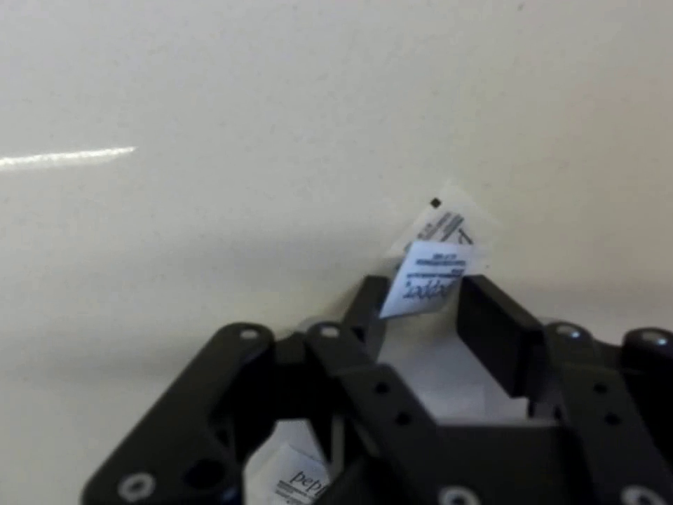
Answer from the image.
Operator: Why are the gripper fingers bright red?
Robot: They aren't red; they're black.
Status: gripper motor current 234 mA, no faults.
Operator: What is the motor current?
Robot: 234 mA
Operator: Say the depth of the spot at pixel <580, 151>. Report lengths in cm. A rough figure will do.
Robot: 15 cm
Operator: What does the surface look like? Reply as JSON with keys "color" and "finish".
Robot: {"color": "off-white", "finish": "smooth, slightly glossy"}
Operator: Where along the depth axis is the spot at pixel <606, 278>, counting from the camera, in cm? A rough figure will do.
Robot: 17 cm
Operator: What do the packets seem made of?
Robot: Paper
Operator: Is the pepper packet seen at <432, 276> or is the spot at pixel <227, 53> the farther one from the camera?
Robot: The pepper packet seen at <432, 276>
Operator: Calculate the distance from the pepper packet seen at <432, 276> to the spot at pixel <339, 231>. Report lengths in cm. A rough figure will do.
Robot: 3 cm
